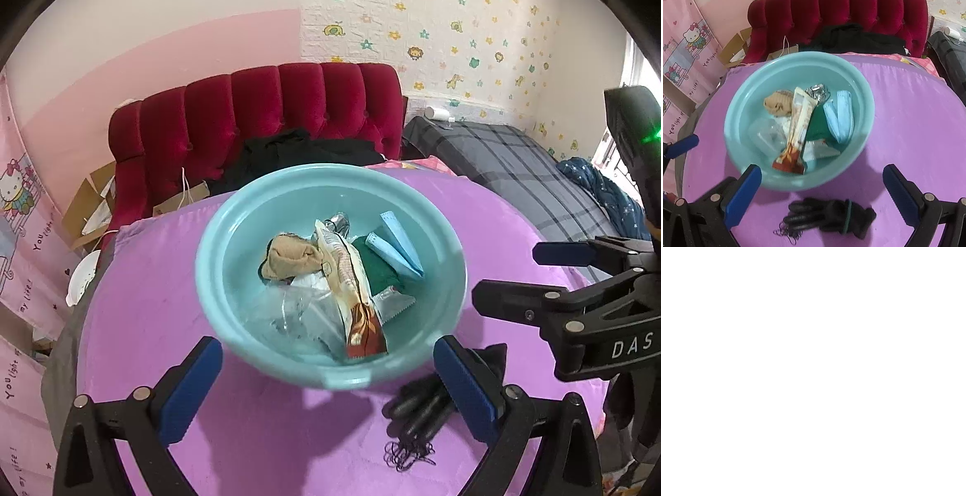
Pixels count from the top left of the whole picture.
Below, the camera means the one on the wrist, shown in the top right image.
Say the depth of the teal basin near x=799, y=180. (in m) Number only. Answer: 0.18
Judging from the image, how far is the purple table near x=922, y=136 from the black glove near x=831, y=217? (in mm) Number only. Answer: 236
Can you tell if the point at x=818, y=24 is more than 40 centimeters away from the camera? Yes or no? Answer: yes
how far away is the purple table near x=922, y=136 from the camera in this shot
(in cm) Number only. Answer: 25
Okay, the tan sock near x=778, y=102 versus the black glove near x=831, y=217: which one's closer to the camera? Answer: black glove
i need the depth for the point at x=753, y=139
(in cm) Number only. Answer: 23
